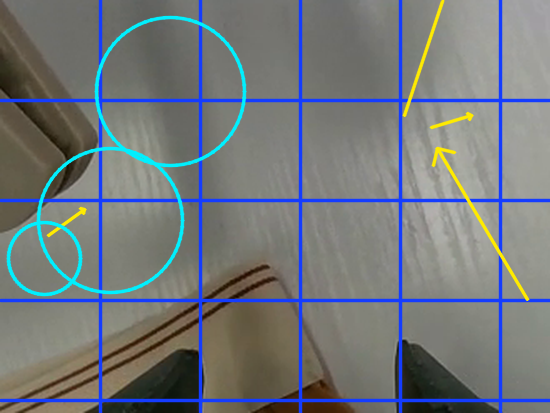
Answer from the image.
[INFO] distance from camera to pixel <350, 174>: 0.182 m
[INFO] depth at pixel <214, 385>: 0.182 m
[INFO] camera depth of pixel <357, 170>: 0.181 m
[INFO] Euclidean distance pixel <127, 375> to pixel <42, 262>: 0.044 m
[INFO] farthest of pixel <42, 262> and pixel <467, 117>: Pixel <42, 262>
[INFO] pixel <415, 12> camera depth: 0.183 m
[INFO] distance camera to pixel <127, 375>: 0.189 m
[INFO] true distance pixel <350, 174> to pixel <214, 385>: 0.070 m
